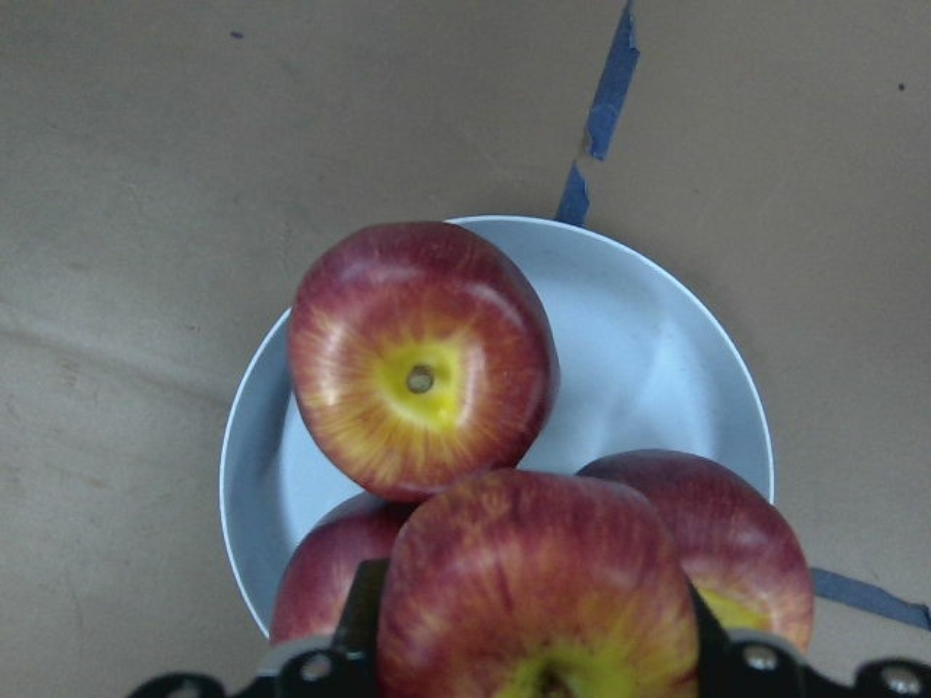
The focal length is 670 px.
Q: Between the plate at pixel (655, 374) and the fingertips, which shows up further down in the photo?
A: The fingertips.
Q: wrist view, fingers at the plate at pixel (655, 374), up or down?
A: Up.
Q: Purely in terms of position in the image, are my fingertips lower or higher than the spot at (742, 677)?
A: Higher.
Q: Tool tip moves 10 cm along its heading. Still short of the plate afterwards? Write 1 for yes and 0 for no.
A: 0
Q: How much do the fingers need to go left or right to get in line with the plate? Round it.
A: Right 5 cm.
